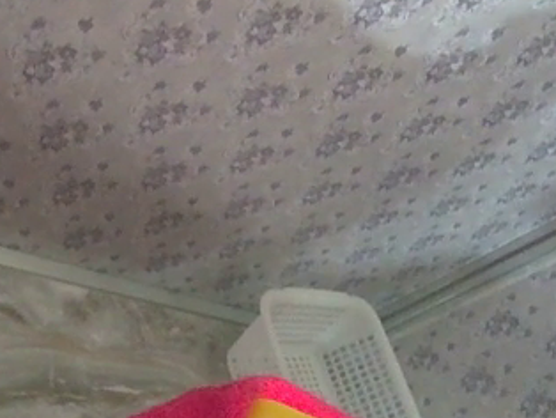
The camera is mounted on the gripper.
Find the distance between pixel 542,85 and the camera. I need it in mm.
691 mm.
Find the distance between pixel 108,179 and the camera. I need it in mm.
646 mm.
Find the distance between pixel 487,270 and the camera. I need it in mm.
1013 mm.
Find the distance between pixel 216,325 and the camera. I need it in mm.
881 mm.
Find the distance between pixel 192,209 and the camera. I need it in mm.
726 mm.
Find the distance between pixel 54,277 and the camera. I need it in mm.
712 mm.
